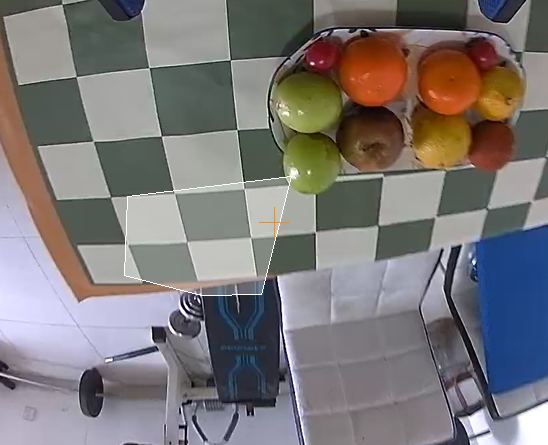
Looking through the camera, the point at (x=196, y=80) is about 38 centimetres away.
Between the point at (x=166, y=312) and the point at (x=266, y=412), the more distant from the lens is the point at (x=266, y=412).
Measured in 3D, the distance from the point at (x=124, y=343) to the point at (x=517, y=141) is 198 centimetres.
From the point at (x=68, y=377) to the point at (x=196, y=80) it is 250 centimetres.
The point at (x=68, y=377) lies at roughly 225 centimetres from the camera.
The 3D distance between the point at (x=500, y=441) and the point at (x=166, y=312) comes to 165 centimetres.
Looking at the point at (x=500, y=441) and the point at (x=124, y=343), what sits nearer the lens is the point at (x=500, y=441).
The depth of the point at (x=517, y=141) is 45 centimetres.
